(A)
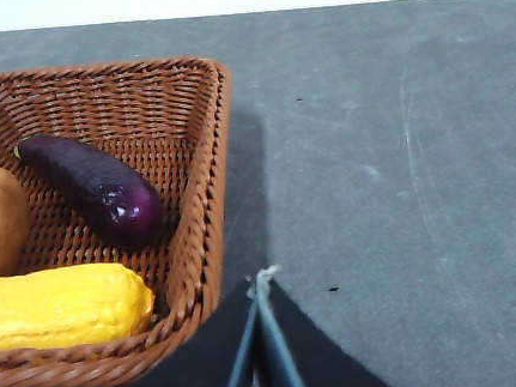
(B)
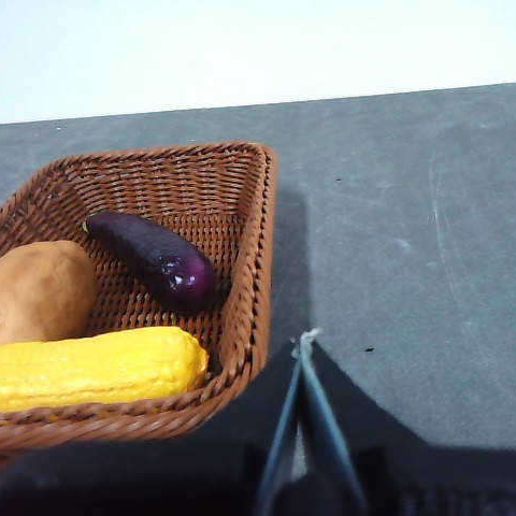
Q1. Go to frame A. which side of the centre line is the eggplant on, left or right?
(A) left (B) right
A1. (A)

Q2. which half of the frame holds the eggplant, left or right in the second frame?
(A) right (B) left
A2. (B)

